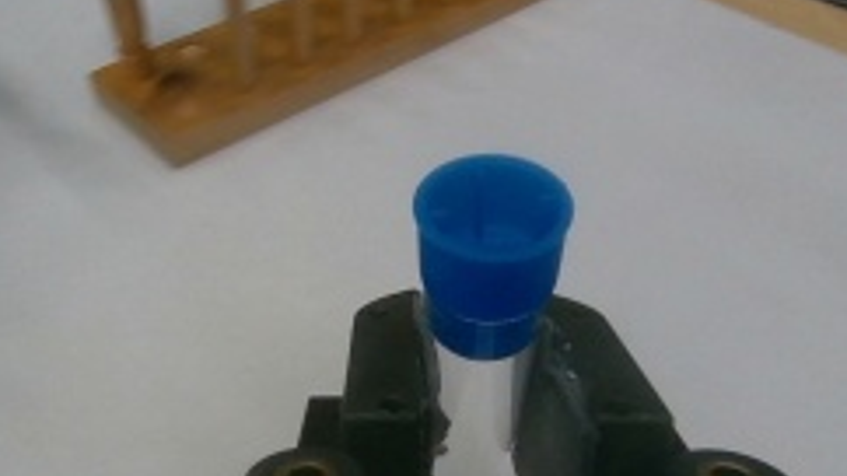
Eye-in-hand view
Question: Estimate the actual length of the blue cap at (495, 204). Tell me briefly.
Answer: Probably 0.8 inches.

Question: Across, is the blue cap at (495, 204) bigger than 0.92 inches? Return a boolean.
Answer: False

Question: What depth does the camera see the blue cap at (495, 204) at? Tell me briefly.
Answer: About 2.9 inches.

